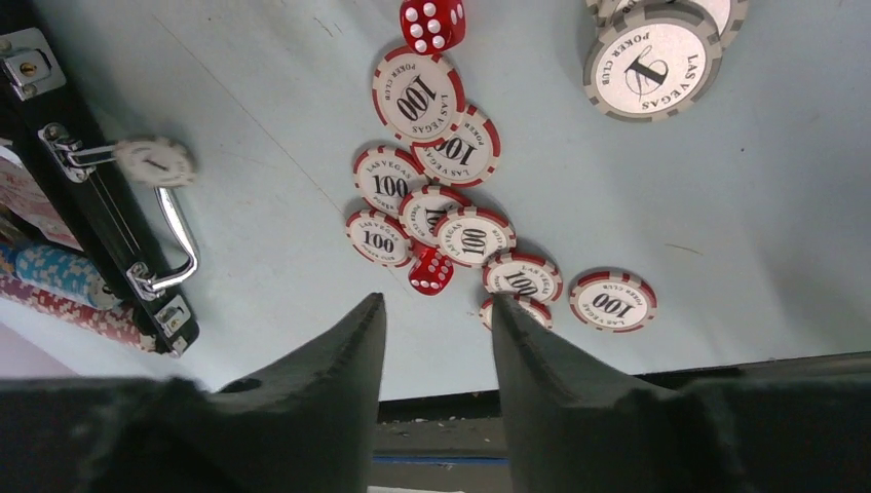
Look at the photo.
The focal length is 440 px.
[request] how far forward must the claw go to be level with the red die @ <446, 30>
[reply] 6.4 cm
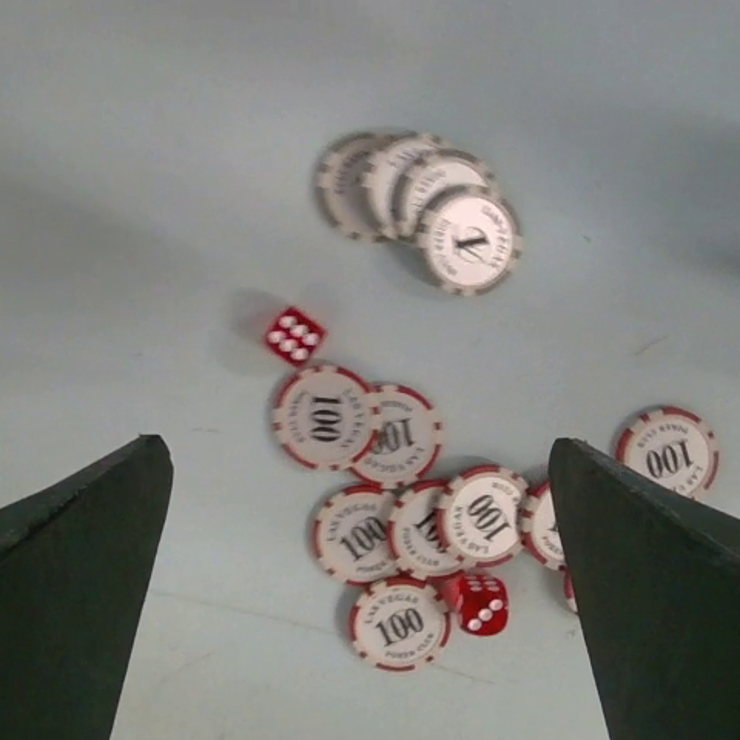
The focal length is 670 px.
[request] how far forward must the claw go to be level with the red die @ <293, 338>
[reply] 7.7 cm
